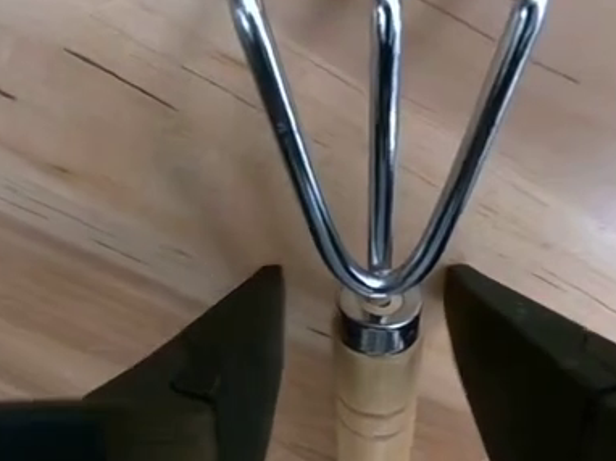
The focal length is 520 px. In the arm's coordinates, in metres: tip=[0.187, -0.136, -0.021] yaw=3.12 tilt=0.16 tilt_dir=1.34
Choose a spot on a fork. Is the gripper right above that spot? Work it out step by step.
Fork: pixel (379, 211)
Going straight down, the gripper lands at: (375, 283)
Error right in the picture ≈ -0.001 m
Error up in the picture ≈ 0.025 m
Picture right, in the arm's axes = (cos(yaw), sin(yaw)) = (cos(3.12), sin(3.12)) = (-1.000, 0.022)
Picture up, in the arm's axes = (-sin(yaw), cos(yaw)) = (-0.022, -1.000)
Move = error right × picture right + error up × picture up = -0.001 × (-1.000, 0.022) + 0.025 × (-0.022, -1.000) = (0.000, -0.025) m
New position = tip + move = (0.187, -0.136) + (0.000, -0.025) = (0.187, -0.161) m
Distance to move = √(0.000² + (-0.025)²) = 0.025 m
Lined up (within 0.02 m)? 0.025 ≥ 0.02, so no
